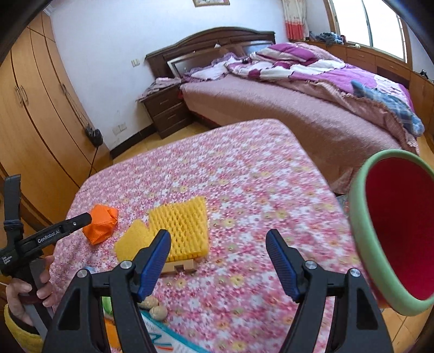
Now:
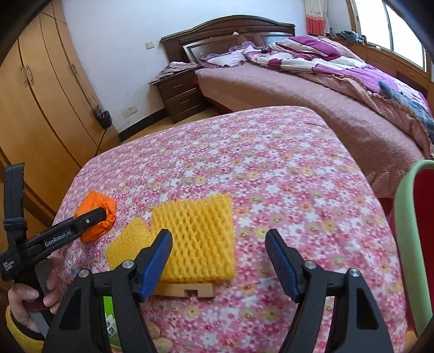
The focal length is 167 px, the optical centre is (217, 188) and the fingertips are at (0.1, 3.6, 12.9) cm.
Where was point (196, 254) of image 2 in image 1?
[181, 240]
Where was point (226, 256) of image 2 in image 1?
[201, 238]
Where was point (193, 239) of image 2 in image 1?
[179, 230]
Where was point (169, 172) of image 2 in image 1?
[160, 184]
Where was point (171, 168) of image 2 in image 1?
[161, 181]
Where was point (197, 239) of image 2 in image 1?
[182, 230]
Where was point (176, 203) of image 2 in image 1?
[166, 207]
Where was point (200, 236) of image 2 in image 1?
[184, 228]
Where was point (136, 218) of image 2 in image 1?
[136, 221]
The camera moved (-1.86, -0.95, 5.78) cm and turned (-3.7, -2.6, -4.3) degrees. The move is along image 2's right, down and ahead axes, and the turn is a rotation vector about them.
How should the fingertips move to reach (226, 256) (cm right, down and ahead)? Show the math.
In image 1: (201, 238)
Lens distortion: small
With the camera's turn undone = (201, 238) rotated by (3.7, 2.6, 4.3) degrees = (206, 225)
Parallax in y = 225 − 256 = -31 px
Pixels from centre = 225 − 188 = 37 px
Depth = (focal length × move down − pixels from centre × move ahead) / parallax = (167 × (-0.95) − 37 × 5.78) / (-31) = (-158.65 − 213.86) / (-31) = -372.51 / (-31) = 12.0 cm
Right of the camera ≈ 0.7 cm
Down from the camera ≈ 5.2 cm
Offset = (right, down, depth) − fingertips = (0.7, 5.2, 12.0) − (0.1, 3.6, 12.9) = (0.6, 1.6, -0.9) cm
Between the fingers? maybe
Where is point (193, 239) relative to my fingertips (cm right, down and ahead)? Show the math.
In image 1: (179, 230)
Lens distortion: small
With the camera's turn undone = (179, 230) rotated by (3.7, 2.6, 4.3) degrees = (185, 216)
Parallax in y = 216 − 239 = -23 px
Pixels from centre = 216 − 188 = 28 px
Depth = (focal length × move down − pixels from centre × move ahead) / parallax = (167 × (-0.95) − 28 × 5.78) / (-23) = (-158.65 − 161.84) / (-23) = -320.49 / (-23) = 13.9 cm
Right of the camera ≈ -2.1 cm
Down from the camera ≈ 4.4 cm
Offset = (right, down, depth) − fingertips = (-2.1, 4.4, 13.9) − (0.1, 3.6, 12.9) = (-2.2, 0.8, 1.0) cm
Between the fingers? maybe
